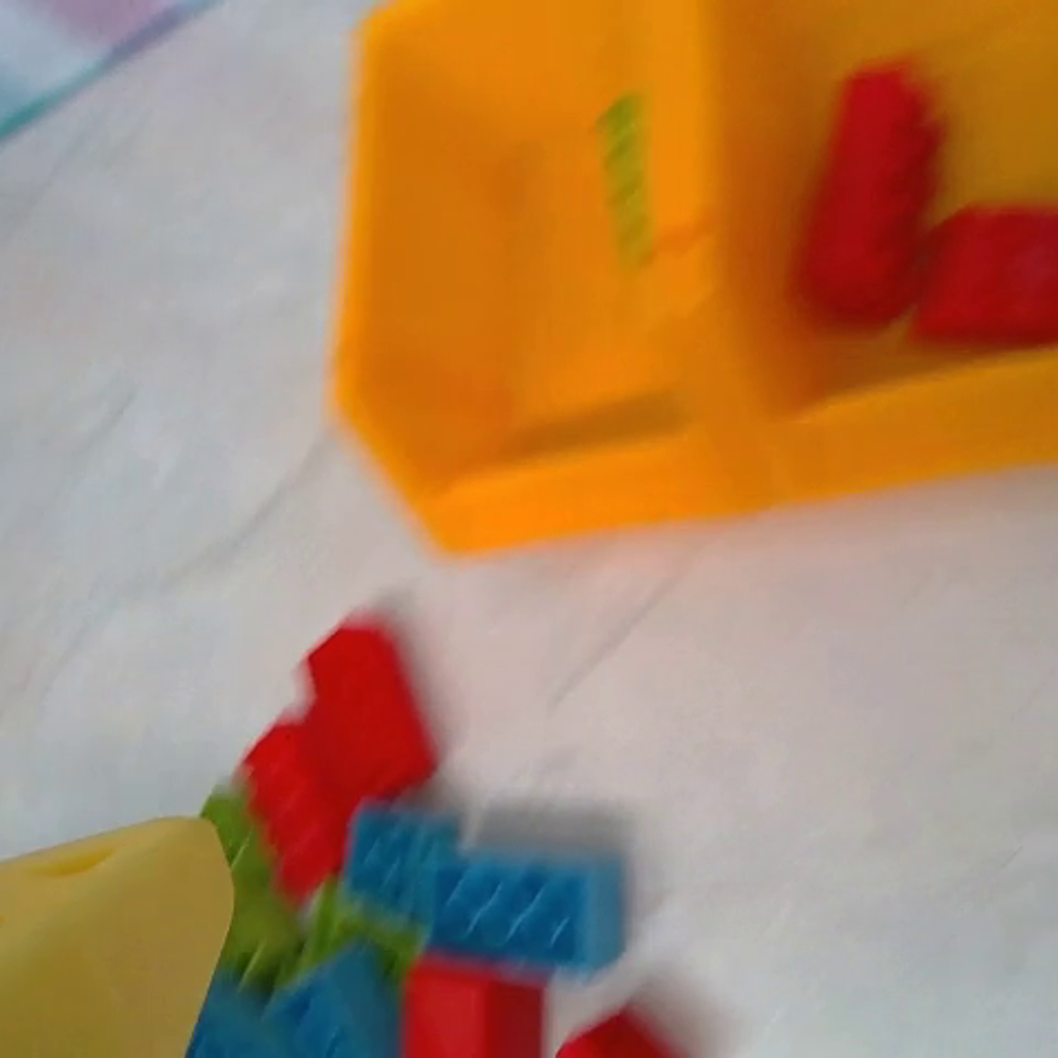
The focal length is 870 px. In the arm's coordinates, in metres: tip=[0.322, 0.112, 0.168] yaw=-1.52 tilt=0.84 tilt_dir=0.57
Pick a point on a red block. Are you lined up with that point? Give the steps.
Red block: pixel (1017, 276)
Going straight down, the gripper lands at: (948, 789)
Error right in the picture ≈ 0.033 m
Error up in the picture ≈ 0.126 m
Picture right, in the arm's axes = (cos(yaw), sin(yaw)) = (cos(-1.52), sin(-1.52)) = (0.051, -0.999)
Picture up, in the arm's axes = (-sin(yaw), cos(yaw)) = (0.999, 0.051)
Move = error right * picture right + error up * picture up = 0.033 * (0.051, -0.999) + 0.126 * (0.999, 0.051) = (0.128, -0.027) m
New position = tip + move = (0.322, 0.112) + (0.128, -0.027) = (0.450, 0.085) m
Distance to move = sqrt(0.128^2 + (-0.027)^2) = 0.131 m
Lined up (within 0.02 m)? 0.131 >= 0.02, so no
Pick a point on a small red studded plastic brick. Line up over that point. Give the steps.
Small red studded plastic brick: pixel (860, 265)
Going straight down, the gripper lands at: (948, 789)
Error right in the picture ≈ -0.003 m
Error up in the picture ≈ 0.137 m
Picture right, in the arm's axes = (cos(yaw), sin(yaw)) = (cos(-1.52), sin(-1.52)) = (0.051, -0.999)
Picture up, in the arm's axes = (-sin(yaw), cos(yaw)) = (0.999, 0.051)
Move = error right * picture right + error up * picture up = -0.003 * (0.051, -0.999) + 0.137 * (0.999, 0.051) = (0.137, 0.010) m
New position = tip + move = (0.322, 0.112) + (0.137, 0.010) = (0.459, 0.122) m
Distance to move = sqrt(0.137^2 + 0.010^2) = 0.137 m
Lined up before moving (within 0.02 m)? 0.137 >= 0.02, so no
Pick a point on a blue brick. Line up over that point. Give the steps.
Blue brick: pixel (527, 913)
Going straight down, the gripper lands at: (948, 789)
Error right in the picture ≈ -0.122 m
Error up in the picture ≈ -0.037 m
Picture right, in the arm's axes = (cos(yaw), sin(yaw)) = (cos(-1.52), sin(-1.52)) = (0.051, -0.999)
Picture up, in the arm's axes = (-sin(yaw), cos(yaw)) = (0.999, 0.051)
Move = error right * picture right + error up * picture up = -0.122 * (0.051, -0.999) + (-0.037) * (0.999, 0.051) = (-0.043, 0.120) m
New position = tip + move = (0.322, 0.112) + (-0.043, 0.120) = (0.279, 0.232) m
Distance to move = sqrt((-0.043)^2 + 0.120^2) = 0.127 m
Lined up before moving (within 0.02 m)? 0.127 >= 0.02, so no
